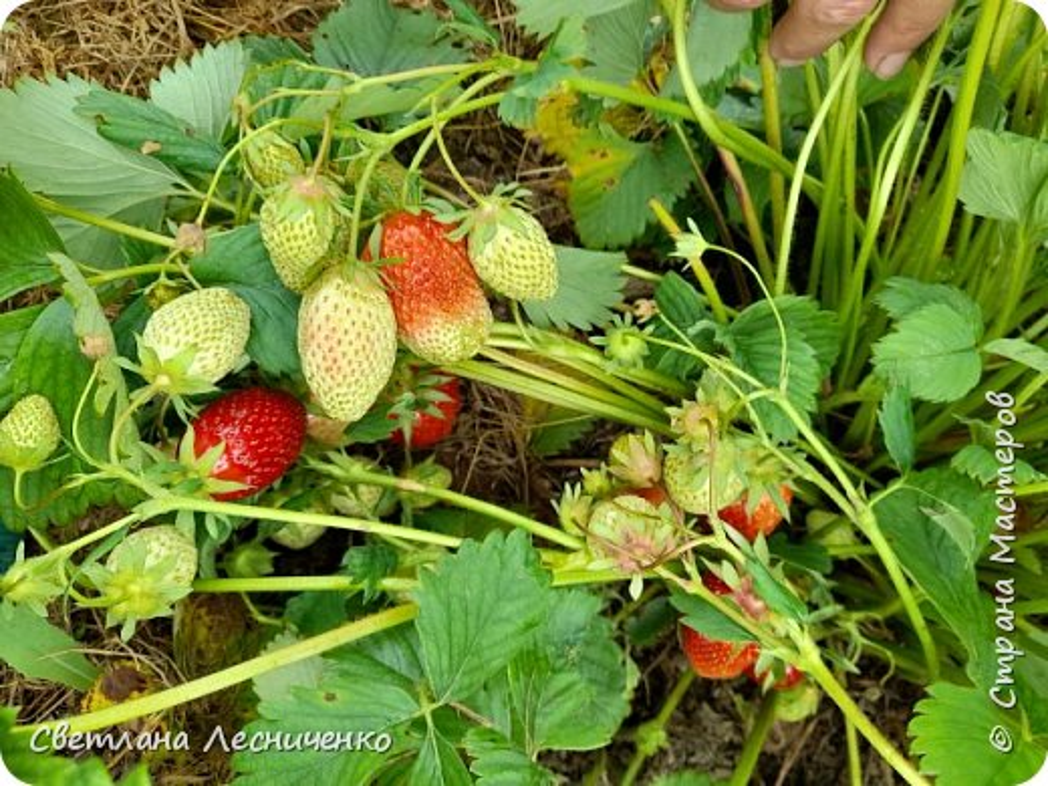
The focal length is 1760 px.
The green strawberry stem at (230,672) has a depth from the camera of 0.47 m.
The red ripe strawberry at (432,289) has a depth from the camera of 0.48 m.
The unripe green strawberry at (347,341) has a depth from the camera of 0.46 m.
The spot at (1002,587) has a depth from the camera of 0.55 m.
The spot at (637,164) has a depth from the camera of 0.62 m.
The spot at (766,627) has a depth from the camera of 0.50 m.
